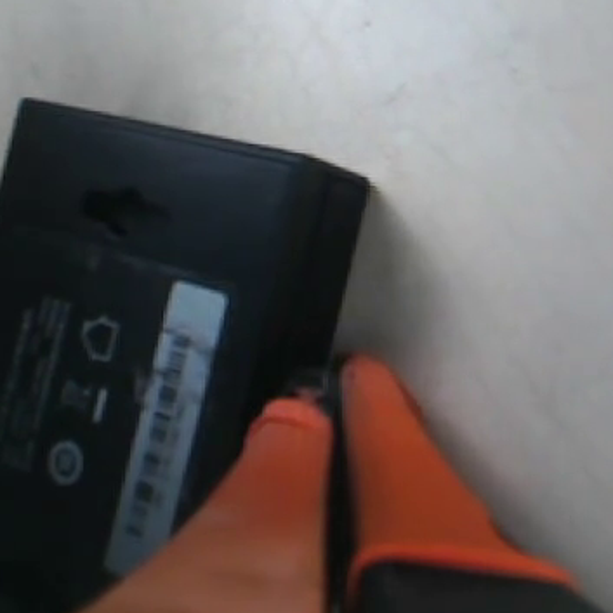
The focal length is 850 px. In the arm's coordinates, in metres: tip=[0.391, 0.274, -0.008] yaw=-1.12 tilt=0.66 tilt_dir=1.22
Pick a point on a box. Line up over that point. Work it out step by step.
Box: at (139, 341)
Going straight down, the gripper lands at: (361, 421)
Error right in the image ≈ -0.019 m
Error up in the image ≈ 0.011 m
Image right, in the arm's axes = (cos(yaw), sin(yaw)) = (cos(-1.12), sin(-1.12)) = (0.436, -0.900)
Image up, in the arm's axes = (-sin(yaw), cos(yaw)) = (0.900, 0.436)
Move = error right × image right + error up × image up = -0.019 × (0.436, -0.900) + 0.011 × (0.900, 0.436) = (0.002, 0.022) m
Goal = tip + move = (0.391, 0.274) + (0.002, 0.022) = (0.393, 0.296) m
Distance to move = √(0.002² + 0.022²) = 0.022 m
Lined up already (within 0.02 m)? 0.022 ≥ 0.02, so no
